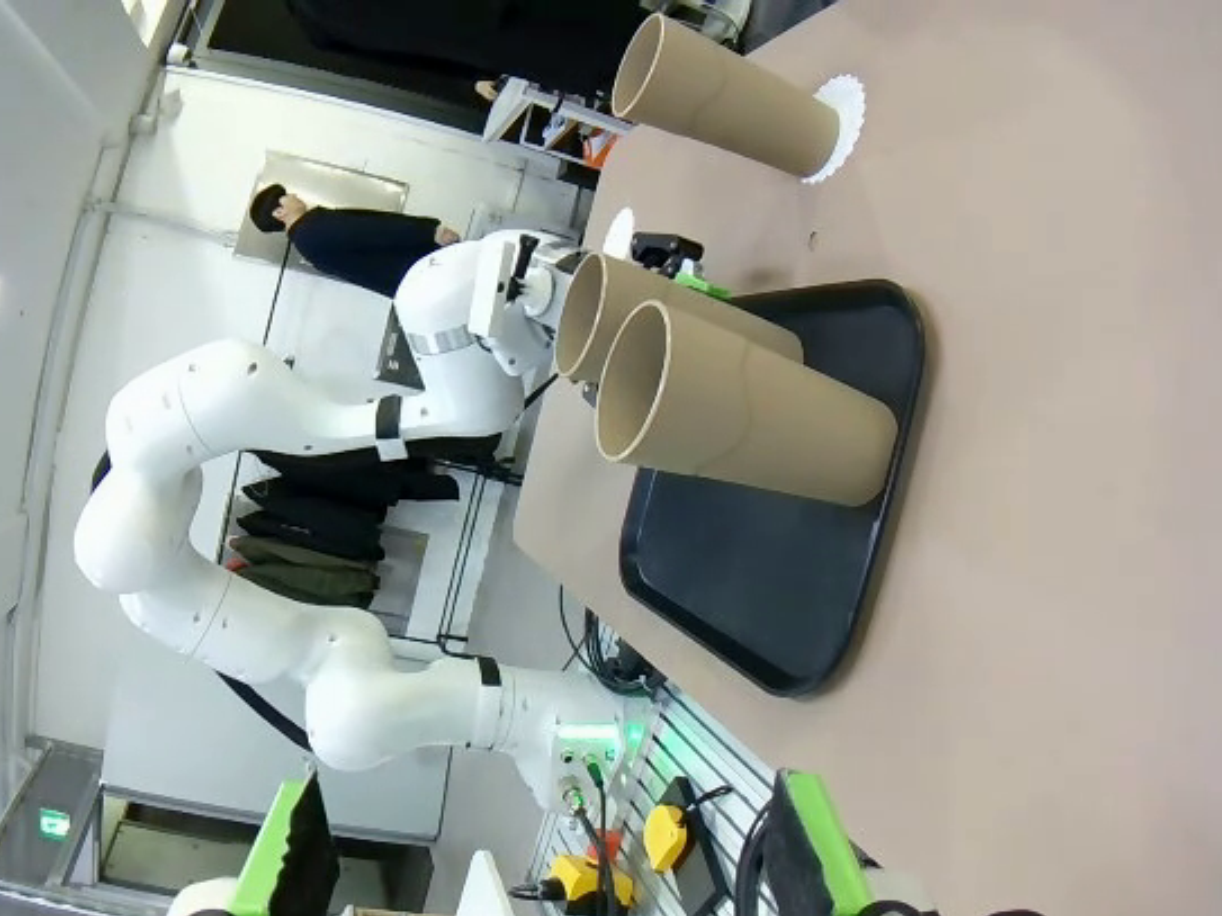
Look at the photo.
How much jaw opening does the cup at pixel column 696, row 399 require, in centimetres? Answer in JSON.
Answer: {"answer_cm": 7.3}
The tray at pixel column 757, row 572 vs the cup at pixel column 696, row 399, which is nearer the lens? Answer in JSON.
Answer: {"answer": "cup"}
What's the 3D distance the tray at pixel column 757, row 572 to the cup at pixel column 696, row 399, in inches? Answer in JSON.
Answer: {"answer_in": 8.2}
